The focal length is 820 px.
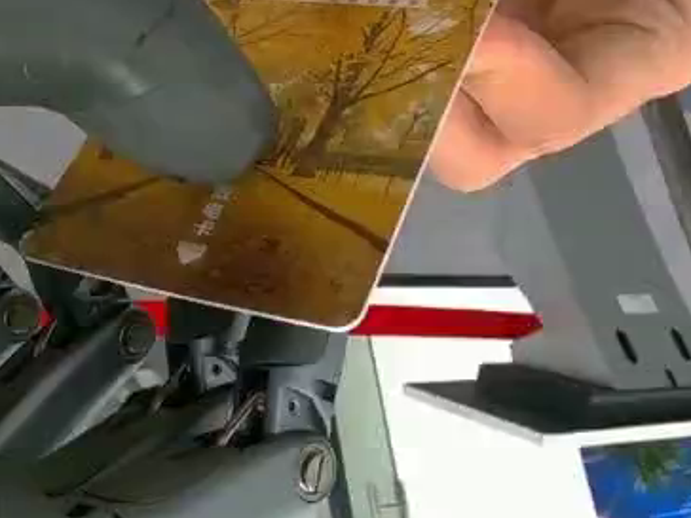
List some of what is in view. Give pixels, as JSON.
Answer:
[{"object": "card", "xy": [287, 124]}]

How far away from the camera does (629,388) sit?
1.092 metres

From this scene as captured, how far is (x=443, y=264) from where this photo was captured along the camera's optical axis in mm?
3565

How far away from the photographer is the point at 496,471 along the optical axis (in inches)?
132.13

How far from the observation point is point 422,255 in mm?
3422

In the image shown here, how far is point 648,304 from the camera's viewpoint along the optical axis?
1185 millimetres

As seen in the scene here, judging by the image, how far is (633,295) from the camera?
118.1 cm

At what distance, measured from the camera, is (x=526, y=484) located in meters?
3.397

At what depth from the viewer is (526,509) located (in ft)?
10.967

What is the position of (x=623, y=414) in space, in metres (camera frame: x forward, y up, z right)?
(1.038, -0.190, 0.334)
